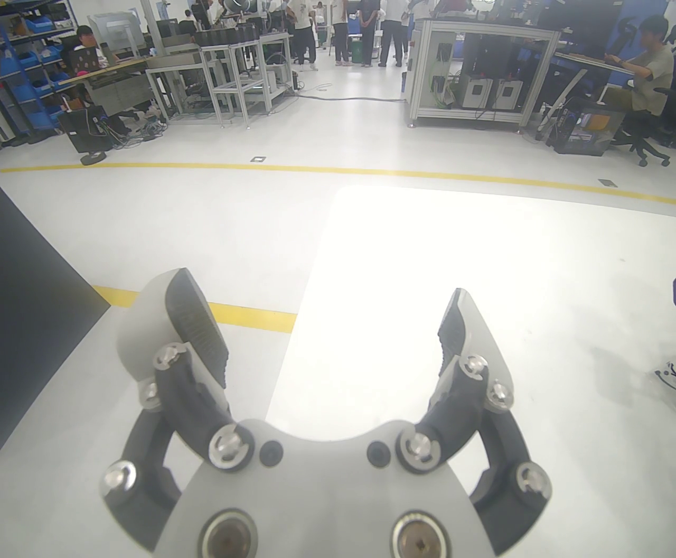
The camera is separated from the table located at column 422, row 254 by 41.4cm.
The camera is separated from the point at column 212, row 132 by 295.8cm.
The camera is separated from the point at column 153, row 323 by 8.6cm.
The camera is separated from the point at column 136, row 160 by 251.1cm.
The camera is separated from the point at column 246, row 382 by 96.4cm.
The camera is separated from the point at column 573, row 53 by 202.7cm.
